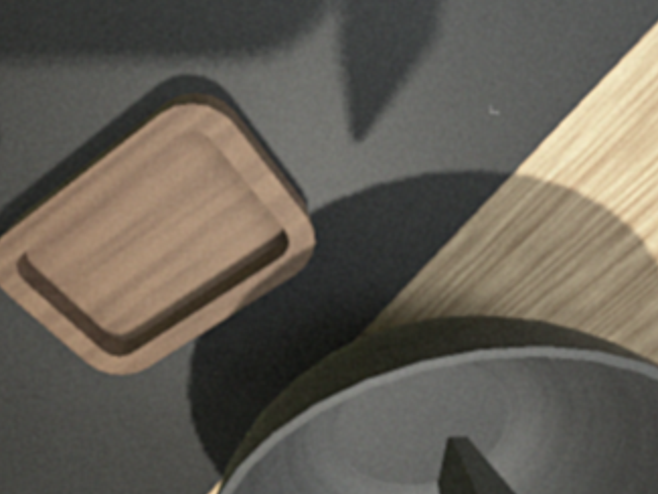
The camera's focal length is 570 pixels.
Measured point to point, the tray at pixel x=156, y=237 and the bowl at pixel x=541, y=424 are 6.8 inches apart.
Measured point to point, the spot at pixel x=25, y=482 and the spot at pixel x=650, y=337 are 10.5 inches apart.
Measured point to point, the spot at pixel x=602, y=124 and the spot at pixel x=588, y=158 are 0.5 inches apart.
